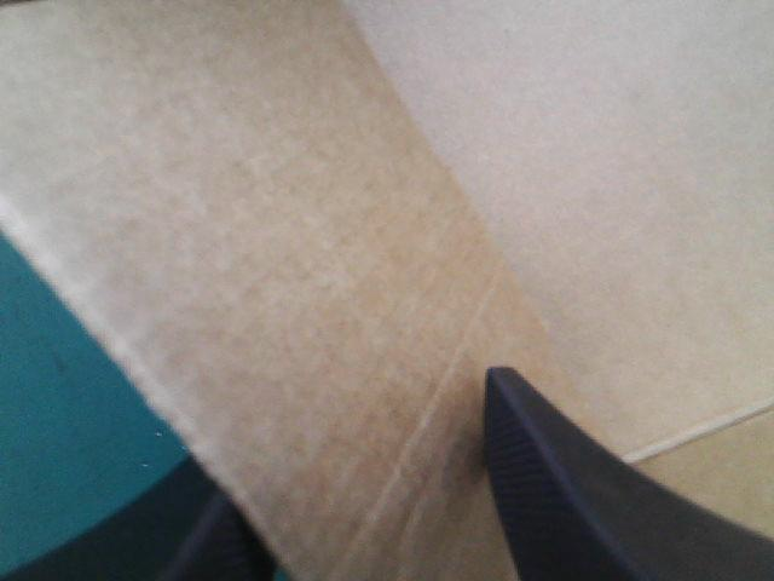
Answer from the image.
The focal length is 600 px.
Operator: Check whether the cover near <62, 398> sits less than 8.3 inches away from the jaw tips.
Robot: yes
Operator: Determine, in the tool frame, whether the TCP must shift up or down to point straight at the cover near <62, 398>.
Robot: down
